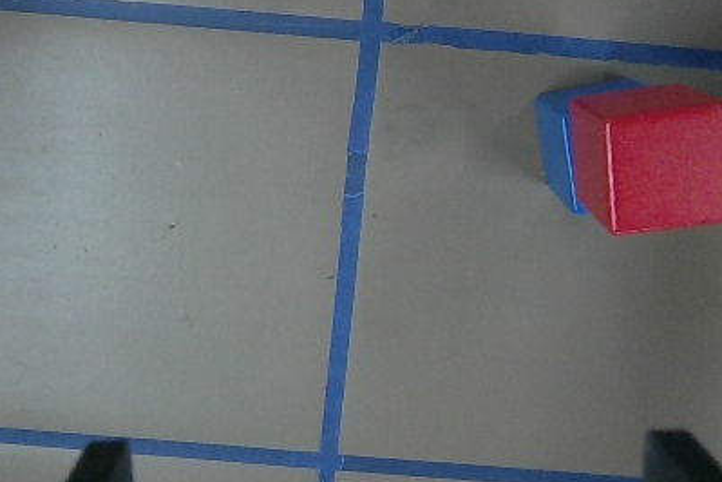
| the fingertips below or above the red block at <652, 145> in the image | below |
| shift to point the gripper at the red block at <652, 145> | right: 117 millimetres / up: 40 millimetres |
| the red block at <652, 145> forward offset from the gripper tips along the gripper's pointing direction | 175 millimetres |
